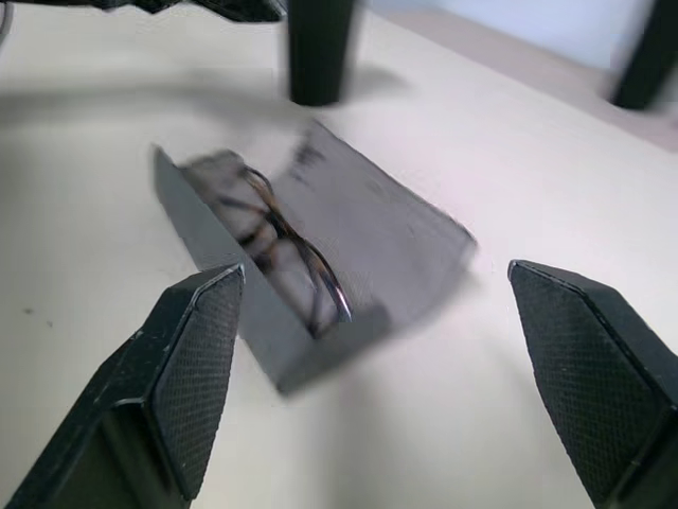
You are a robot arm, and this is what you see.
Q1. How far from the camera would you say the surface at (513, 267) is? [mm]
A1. 101 millimetres.

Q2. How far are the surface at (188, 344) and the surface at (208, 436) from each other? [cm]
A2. 2.1 centimetres.

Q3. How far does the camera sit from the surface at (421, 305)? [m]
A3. 0.212 metres.

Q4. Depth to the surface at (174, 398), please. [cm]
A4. 6.3 centimetres.

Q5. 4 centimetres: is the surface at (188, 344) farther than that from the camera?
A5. Yes.

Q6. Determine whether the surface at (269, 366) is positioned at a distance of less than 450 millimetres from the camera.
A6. Yes.

